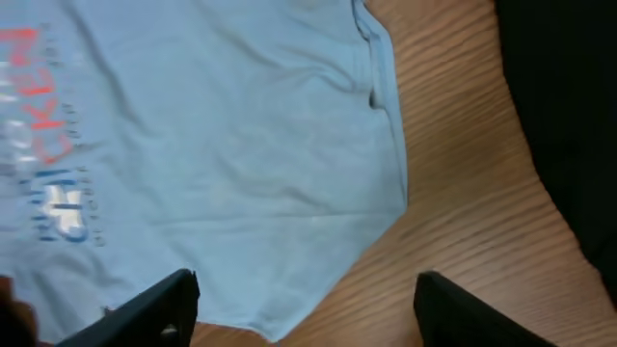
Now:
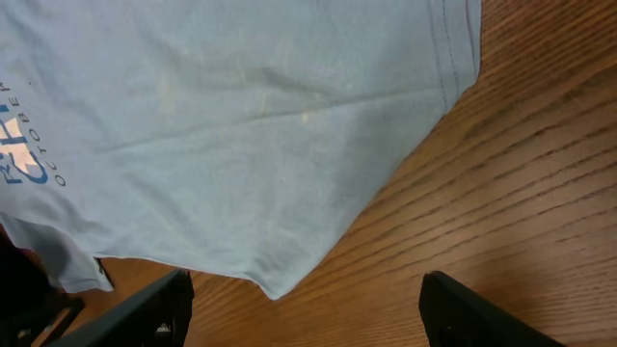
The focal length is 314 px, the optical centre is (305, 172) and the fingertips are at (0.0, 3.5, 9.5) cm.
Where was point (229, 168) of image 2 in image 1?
[255, 244]
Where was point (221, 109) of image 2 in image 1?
[258, 207]
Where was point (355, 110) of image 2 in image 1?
[344, 218]
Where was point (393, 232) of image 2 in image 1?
[358, 294]
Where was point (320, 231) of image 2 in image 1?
[313, 291]
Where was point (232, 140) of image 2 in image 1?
[261, 226]
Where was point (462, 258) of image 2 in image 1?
[400, 312]
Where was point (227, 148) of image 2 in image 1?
[256, 232]
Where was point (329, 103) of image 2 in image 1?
[329, 213]
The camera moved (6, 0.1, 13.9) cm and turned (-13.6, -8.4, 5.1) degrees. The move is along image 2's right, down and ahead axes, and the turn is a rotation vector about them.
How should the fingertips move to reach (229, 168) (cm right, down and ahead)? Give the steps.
In image 1: (255, 244)
Lens distortion: small
With the camera's turn undone = (255, 244) rotated by (13.6, 8.4, -5.1) degrees = (305, 170)
Disparity in x = 305 - 229 = 76 px
Pixels from centre = 305 - 305 = 0 px
Depth = (focal length · move right - pixels from centre · move ahead) / disparity = (314 · 6 - 0 · 13.9) / 76 = (1884 - 0) / 76 = 1884 / 76 = 24.8 cm
Right of the camera = (x - centre x) · depth / focal length = (229 - 305) · 24.8 / 314 = -6.0 cm
Down from the camera = (y - centre y) · depth / focal length = (168 - 172) · 24.8 / 314 = -0.3 cm
Offset = (right, down, depth) - fingertips = (-6.0, -0.3, 24.8) - (0.0, 3.5, 9.5) = (-6.0, -3.8, 15.3) cm
Between the fingers? no
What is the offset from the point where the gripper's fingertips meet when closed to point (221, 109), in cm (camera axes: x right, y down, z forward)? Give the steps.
In image 1: (258, 207)
Lens distortion: small
With the camera's turn undone = (258, 207) rotated by (13.6, 8.4, -5.1) degrees = (304, 134)
Disparity in x = 304 - 221 = 83 px
Pixels from centre = 304 - 305 = -1 px
Depth = (focal length · move right - pixels from centre · move ahead) / disparity = (314 · 6 - (-1) · 13.9) / 83 = (1884 - (-13.9)) / 83 = 1897.9 / 83 = 22.9 cm
Right of the camera = (x - centre x) · depth / focal length = (221 - 305) · 22.9 / 314 = -6.1 cm
Down from the camera = (y - centre y) · depth / focal length = (109 - 172) · 22.9 / 314 = -4.6 cm
Offset = (right, down, depth) - fingertips = (-6.1, -4.6, 22.9) - (0.0, 3.5, 9.5) = (-6.1, -8.1, 13.4) cm
Between the fingers? no
